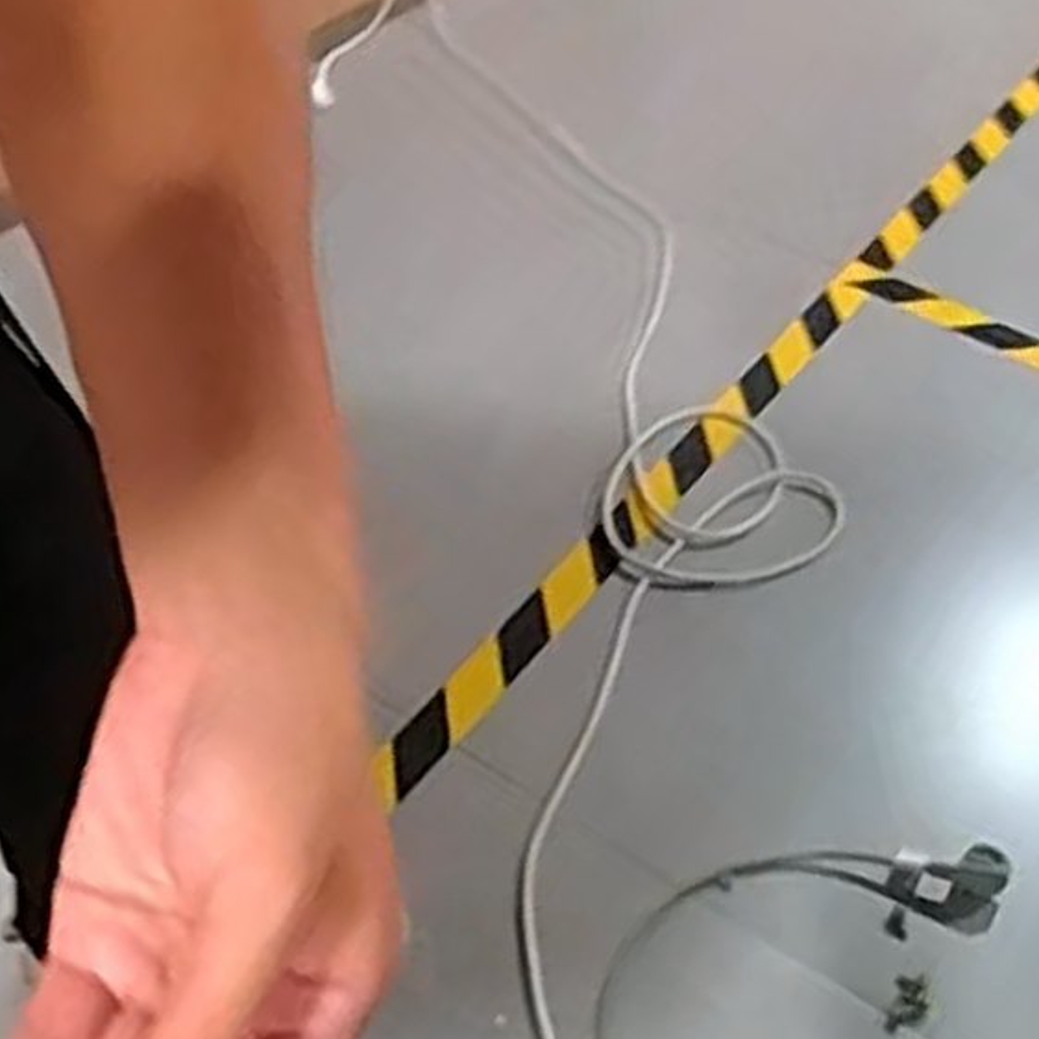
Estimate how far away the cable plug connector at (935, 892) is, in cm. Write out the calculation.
Opposite edges: (875, 886), (1007, 886)
Real size: about 10.6 cm
Size in pixels = 1007 - 875 = 132 px
Focal length: about 1420 px
Depth = focal length * real size / size in pixels = 1420 * 10.6 / 132 = 114.0 cm
